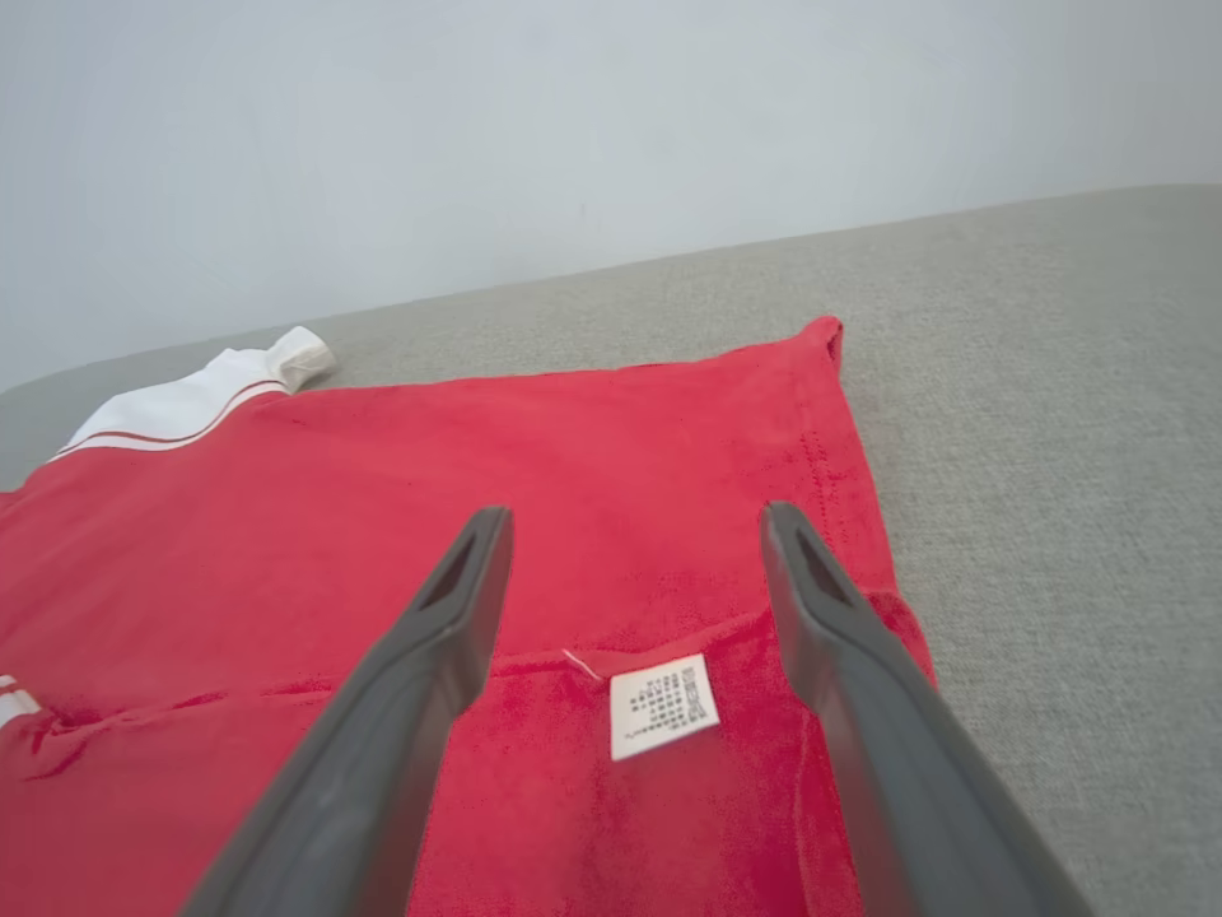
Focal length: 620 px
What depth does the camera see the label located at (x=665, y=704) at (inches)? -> 6.6 inches
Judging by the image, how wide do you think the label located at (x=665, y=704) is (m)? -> 0.029 metres
